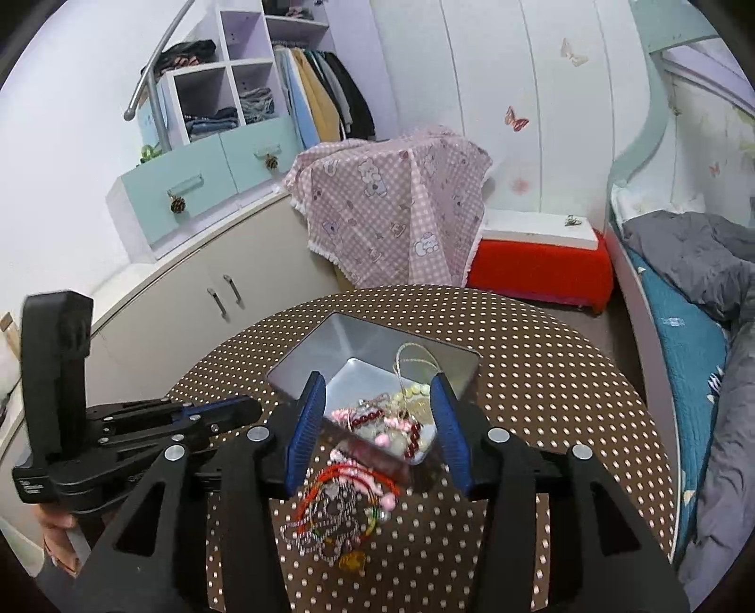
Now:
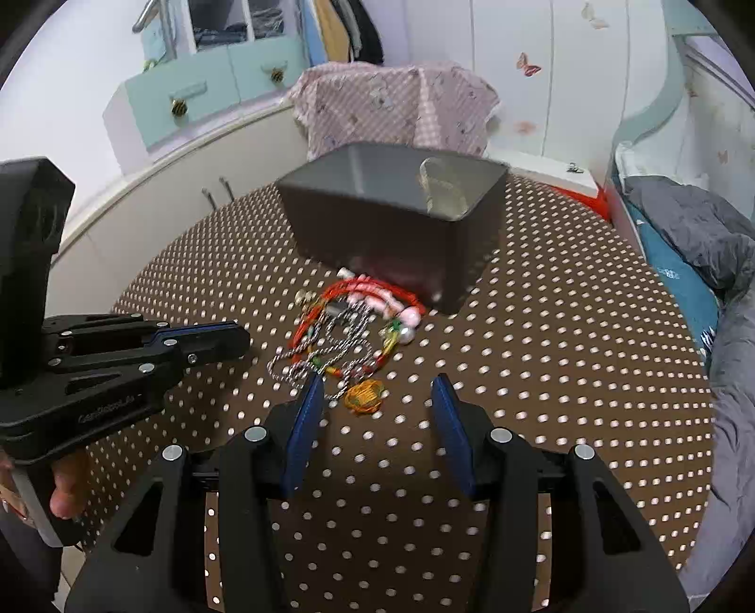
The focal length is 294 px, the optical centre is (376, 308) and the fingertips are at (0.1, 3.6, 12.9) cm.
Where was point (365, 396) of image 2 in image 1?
[352, 564]
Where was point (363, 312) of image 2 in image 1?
[351, 492]
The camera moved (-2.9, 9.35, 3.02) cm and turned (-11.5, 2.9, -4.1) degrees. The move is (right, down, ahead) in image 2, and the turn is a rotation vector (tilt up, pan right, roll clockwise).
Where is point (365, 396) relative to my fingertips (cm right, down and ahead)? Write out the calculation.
In image 1: (352, 564)
Lens distortion: too large to triangulate
Estimated depth ≈ 13.5 cm
Right of the camera ≈ -0.5 cm
Down from the camera ≈ 4.2 cm
Offset = (right, down, depth) - fingertips = (-0.5, 4.2, 13.5) - (0.1, 3.6, 12.9) = (-0.6, 0.6, 0.6) cm
Between the fingers? yes
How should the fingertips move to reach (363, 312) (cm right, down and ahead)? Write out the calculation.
In image 1: (351, 492)
Lens distortion: too large to triangulate
Estimated depth ≈ 17.9 cm
Right of the camera = (x - centre x) · depth / focal length = (363 - 376) · 17.9 / 294 = -0.8 cm
Down from the camera = (y - centre y) · depth / focal length = (312 - 308) · 17.9 / 294 = 0.2 cm
Offset = (right, down, depth) - fingertips = (-0.8, 0.2, 17.9) - (0.1, 3.6, 12.9) = (-0.9, -3.4, 5.0) cm
Between the fingers? no
